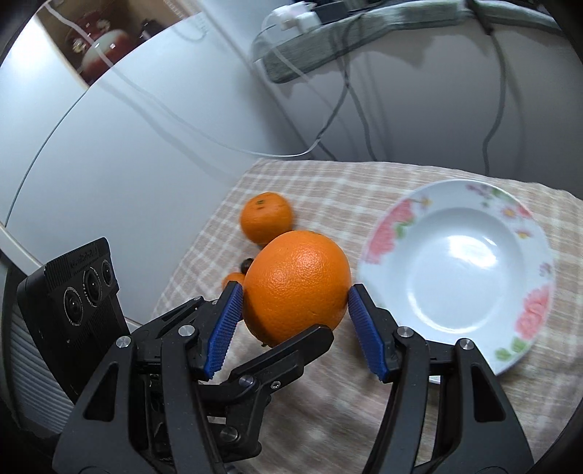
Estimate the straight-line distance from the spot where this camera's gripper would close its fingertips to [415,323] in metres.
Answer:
0.109

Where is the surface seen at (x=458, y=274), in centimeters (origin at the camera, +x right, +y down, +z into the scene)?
(14.5, 3.9, 15.6)

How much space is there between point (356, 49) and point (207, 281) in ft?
1.529

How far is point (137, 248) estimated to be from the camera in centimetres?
36.9

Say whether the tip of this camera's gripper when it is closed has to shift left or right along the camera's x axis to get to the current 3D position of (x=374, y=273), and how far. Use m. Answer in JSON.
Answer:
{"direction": "right", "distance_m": 0.069}

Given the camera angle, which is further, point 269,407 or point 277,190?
point 277,190

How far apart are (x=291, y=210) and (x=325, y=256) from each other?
19.3cm

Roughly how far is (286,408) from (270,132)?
21.94 inches

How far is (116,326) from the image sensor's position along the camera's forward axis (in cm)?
9.8

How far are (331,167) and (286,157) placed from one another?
267 millimetres

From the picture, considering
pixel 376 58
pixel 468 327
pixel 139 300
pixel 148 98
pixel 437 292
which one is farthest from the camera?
pixel 139 300

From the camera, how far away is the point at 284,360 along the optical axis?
90mm

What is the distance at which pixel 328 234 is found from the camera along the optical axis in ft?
0.891

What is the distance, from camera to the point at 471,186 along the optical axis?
0.164 metres

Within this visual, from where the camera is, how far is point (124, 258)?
35.2 cm

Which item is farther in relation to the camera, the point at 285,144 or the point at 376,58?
the point at 285,144

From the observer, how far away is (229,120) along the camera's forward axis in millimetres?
446

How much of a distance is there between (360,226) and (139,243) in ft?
1.320

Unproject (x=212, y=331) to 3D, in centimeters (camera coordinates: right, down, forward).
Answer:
(-3.1, 3.8, 7.5)

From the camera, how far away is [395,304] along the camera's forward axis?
0.166 metres

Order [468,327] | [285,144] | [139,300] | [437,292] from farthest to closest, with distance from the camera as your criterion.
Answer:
1. [285,144]
2. [139,300]
3. [437,292]
4. [468,327]

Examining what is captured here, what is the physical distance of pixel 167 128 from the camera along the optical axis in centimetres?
35.8

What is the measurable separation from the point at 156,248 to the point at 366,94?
51.8 cm

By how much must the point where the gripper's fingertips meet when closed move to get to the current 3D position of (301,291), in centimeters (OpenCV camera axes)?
(0.3, -0.7, -2.1)

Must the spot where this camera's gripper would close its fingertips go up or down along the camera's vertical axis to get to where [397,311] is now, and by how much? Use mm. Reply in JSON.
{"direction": "down", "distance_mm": 30}

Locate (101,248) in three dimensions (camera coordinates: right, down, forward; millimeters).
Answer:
(-127, 12, 108)

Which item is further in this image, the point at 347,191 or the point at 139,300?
the point at 139,300
